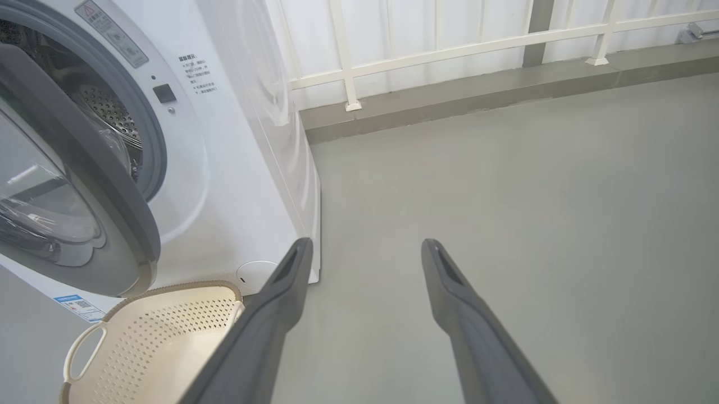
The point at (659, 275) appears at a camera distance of 46 cm.
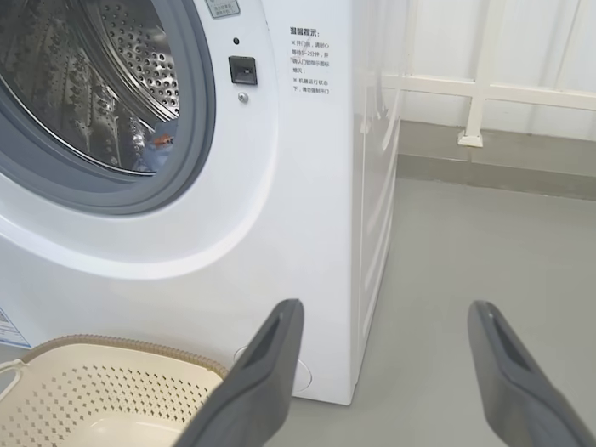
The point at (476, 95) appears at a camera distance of 97 cm.
